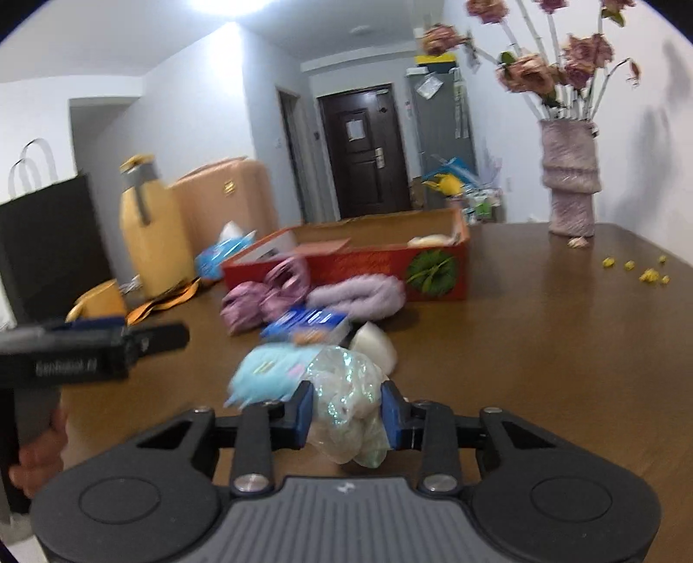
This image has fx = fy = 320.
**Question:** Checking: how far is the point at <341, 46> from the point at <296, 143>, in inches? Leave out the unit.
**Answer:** 62.7

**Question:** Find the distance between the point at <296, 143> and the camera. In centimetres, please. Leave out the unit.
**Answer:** 362.8

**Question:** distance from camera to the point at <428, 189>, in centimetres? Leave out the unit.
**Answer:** 286.8

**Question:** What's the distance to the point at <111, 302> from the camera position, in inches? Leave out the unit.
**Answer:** 19.5

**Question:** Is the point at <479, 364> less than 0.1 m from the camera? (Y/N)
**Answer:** N.

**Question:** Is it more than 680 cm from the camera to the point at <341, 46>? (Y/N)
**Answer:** N.

